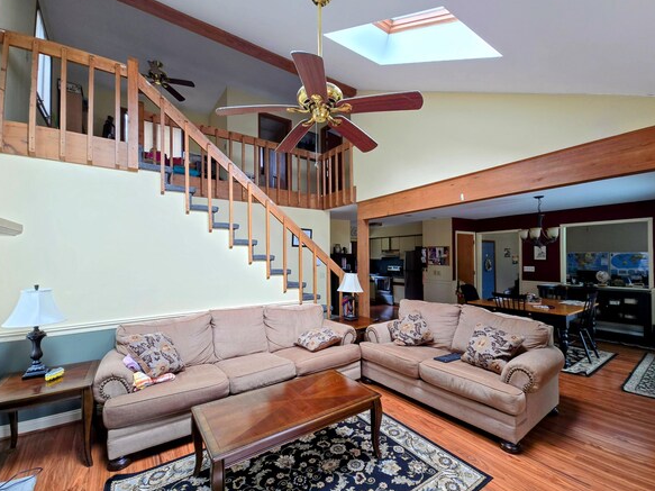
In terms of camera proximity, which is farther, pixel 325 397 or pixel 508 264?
pixel 508 264

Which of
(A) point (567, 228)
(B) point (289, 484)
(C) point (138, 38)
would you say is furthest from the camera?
(A) point (567, 228)

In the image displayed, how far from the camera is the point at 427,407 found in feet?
9.64

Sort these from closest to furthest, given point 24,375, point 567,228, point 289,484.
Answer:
1. point 289,484
2. point 24,375
3. point 567,228

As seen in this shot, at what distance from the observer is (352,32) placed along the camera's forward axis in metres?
3.20

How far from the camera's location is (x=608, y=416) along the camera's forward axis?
8.78 ft

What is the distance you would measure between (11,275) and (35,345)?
0.72 metres

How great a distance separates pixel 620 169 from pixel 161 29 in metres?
6.16

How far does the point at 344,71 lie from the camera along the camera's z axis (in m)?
4.10

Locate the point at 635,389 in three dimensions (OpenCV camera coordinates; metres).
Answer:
(3.32, 1.55, 3.17)

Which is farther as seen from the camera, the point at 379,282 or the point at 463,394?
the point at 379,282

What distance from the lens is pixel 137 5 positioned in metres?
3.56

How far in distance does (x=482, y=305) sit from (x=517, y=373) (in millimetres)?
2532

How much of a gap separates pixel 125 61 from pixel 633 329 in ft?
34.0

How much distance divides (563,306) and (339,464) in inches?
156

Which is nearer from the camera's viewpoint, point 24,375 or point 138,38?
point 24,375

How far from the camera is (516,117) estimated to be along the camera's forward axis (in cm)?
311

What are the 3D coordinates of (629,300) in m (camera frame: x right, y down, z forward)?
(5.11, 0.94, 5.01)

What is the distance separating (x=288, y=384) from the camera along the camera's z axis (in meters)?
2.45

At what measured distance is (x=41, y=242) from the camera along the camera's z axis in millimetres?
2717

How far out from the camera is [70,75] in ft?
19.1

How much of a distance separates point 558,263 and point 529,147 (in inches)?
171

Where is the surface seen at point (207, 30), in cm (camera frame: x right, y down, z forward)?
(-151, -270, 390)
